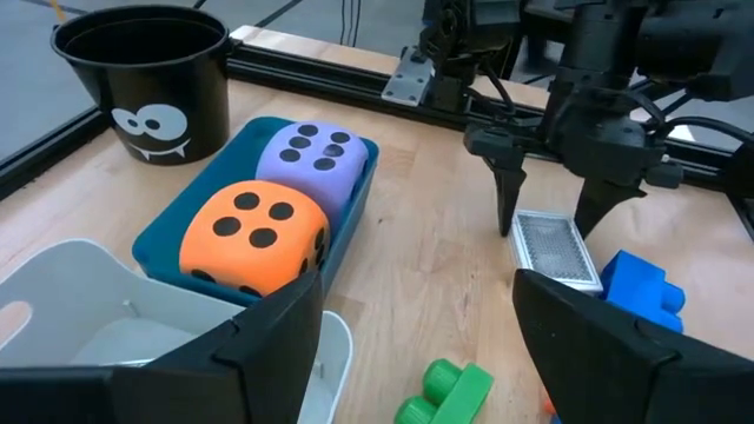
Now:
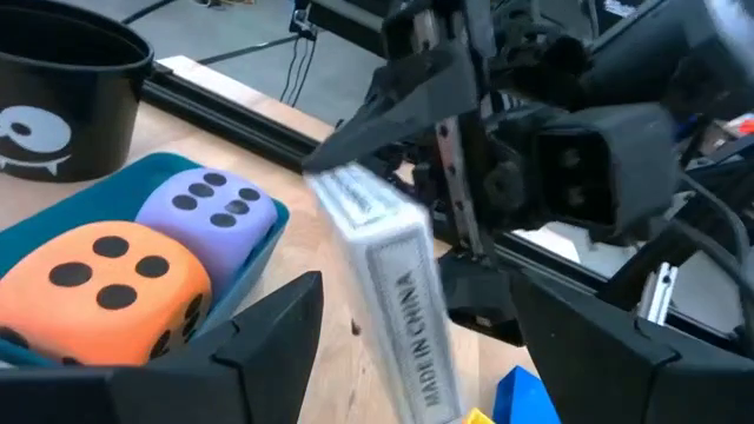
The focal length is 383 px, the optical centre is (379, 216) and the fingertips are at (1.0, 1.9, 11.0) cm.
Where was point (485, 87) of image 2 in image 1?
out of view
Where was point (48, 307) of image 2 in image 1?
[220, 252]
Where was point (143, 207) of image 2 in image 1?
[259, 166]
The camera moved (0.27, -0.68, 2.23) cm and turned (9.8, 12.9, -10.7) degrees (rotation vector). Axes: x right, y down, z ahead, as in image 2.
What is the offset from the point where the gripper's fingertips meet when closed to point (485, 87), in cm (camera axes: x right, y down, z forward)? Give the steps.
Same point in image 1: out of view, so can't triangulate
Depth by eye ≈ 16.7 cm
Right of the camera = (x - centre x) * depth / focal length = (485 - 379) * 16.7 / 383 = 4.6 cm
Down from the camera = (y - centre y) * depth / focal length = (87 - 216) * 16.7 / 383 = -5.6 cm
From the fingertips = (right, down, depth) - fingertips = (4.6, -5.6, 16.7) - (1.0, 1.9, 11.0) = (3.6, -7.5, 5.7) cm
Between the fingers? no
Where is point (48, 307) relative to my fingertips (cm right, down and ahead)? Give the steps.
Same point in image 1: (220, 252)
Lens distortion: small
Corrected for the turn = (220, 252) rotated by (-9.8, -12.9, 10.7) degrees = (89, 285)
Parallax in x = 89 - 48 = 41 px
Pixels from centre = 89 - 379 = -290 px
Depth = (focal length * move right - pixels from centre * move ahead) / parallax = (383 * 0.27 - (-290) * 2.23) / 41 = (103.41 - (-646.7)) / 41 = 750.11 / 41 = 18.3 cm
Right of the camera ≈ -16.0 cm
Down from the camera ≈ 4.4 cm
From the fingertips = (right, down, depth) - fingertips = (-16.0, 4.4, 18.3) - (1.0, 1.9, 11.0) = (-17.0, 2.5, 7.3) cm
Between the fingers? no
